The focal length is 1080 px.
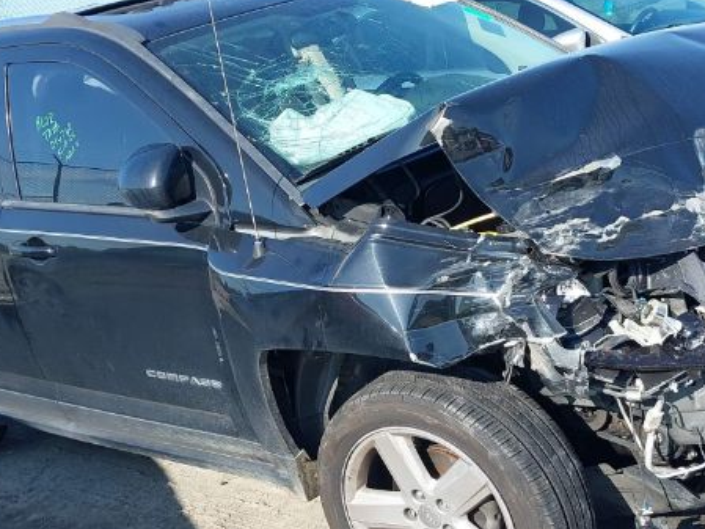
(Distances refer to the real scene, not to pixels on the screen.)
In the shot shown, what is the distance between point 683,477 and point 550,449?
0.41 metres

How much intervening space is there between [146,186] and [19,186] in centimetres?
114

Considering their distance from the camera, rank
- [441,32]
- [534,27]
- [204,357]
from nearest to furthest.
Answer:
[204,357], [441,32], [534,27]

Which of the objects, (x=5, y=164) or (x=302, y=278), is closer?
(x=302, y=278)

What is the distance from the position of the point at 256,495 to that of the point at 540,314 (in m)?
2.21

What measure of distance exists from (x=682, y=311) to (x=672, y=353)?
23 centimetres

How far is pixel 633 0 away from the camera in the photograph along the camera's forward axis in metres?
7.80

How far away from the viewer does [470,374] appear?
3.36 meters

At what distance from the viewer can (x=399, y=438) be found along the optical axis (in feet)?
11.1

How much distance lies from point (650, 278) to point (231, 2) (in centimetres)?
217

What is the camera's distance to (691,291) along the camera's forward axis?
312cm

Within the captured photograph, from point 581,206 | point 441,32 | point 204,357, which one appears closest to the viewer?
point 581,206

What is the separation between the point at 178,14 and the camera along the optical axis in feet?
14.1

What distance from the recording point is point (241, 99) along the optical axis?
386 centimetres

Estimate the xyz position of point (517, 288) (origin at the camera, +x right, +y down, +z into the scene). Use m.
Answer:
(0.47, 0.07, 3.07)

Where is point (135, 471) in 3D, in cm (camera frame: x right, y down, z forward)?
(-106, 102, 531)

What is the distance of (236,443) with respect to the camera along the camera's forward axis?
3.96 m

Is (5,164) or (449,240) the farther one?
(5,164)

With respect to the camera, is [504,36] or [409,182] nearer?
[409,182]

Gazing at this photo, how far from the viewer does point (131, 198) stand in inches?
141

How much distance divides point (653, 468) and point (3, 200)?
281 cm

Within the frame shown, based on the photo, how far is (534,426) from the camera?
3.17m

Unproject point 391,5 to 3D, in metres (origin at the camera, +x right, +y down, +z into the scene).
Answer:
(0.17, -1.10, 4.67)
